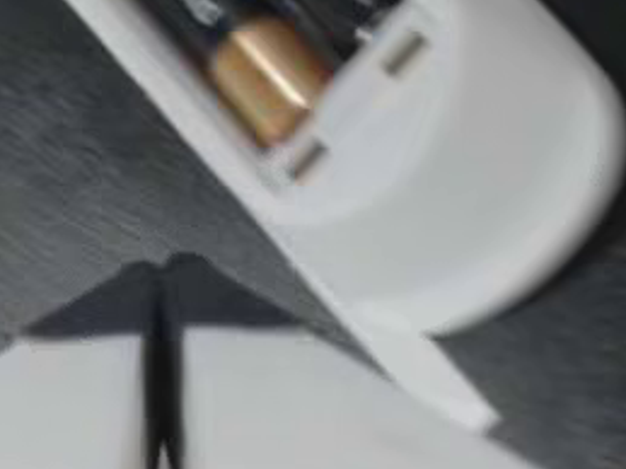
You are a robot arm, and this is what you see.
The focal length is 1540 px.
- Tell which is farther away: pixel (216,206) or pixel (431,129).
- pixel (216,206)
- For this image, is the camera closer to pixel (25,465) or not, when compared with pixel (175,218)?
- yes
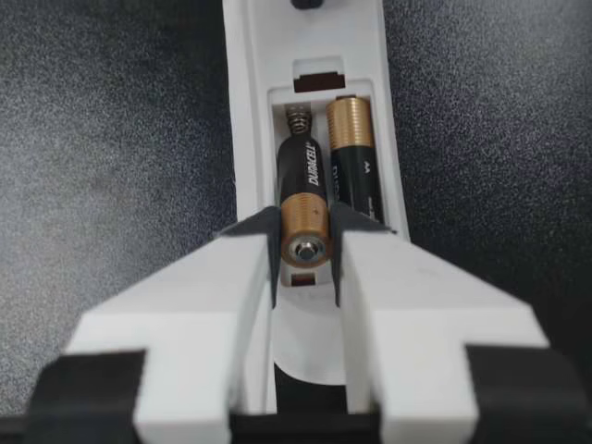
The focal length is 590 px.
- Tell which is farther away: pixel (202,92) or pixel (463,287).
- pixel (202,92)
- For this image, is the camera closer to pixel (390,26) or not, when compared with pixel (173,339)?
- no
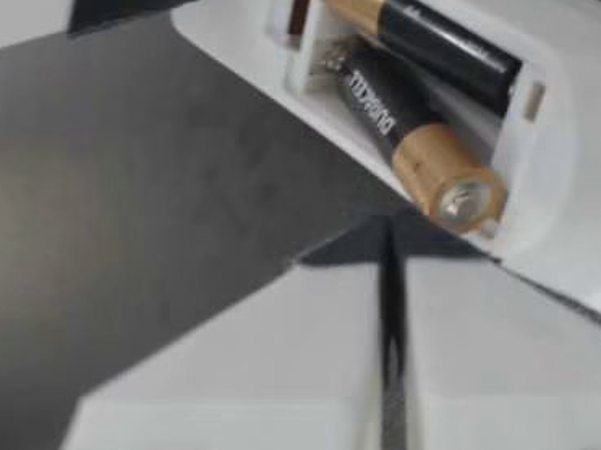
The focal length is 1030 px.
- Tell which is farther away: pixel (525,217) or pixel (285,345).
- pixel (525,217)
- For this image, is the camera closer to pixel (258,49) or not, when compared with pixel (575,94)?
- no
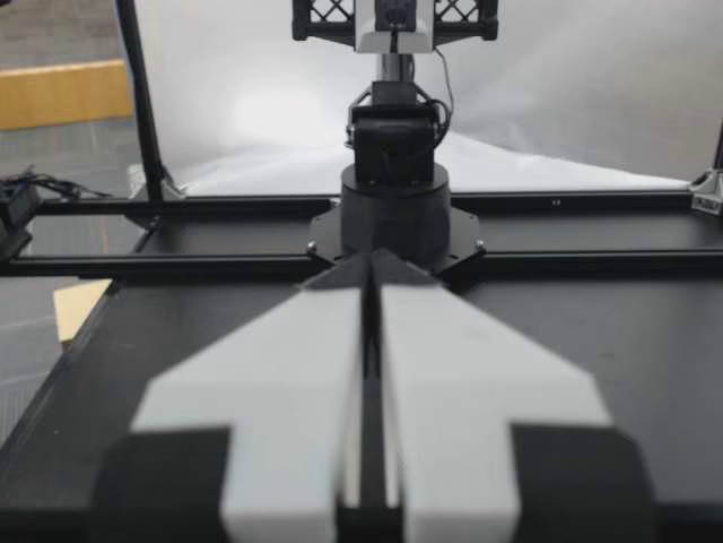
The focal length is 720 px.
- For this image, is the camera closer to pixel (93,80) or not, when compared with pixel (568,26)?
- no
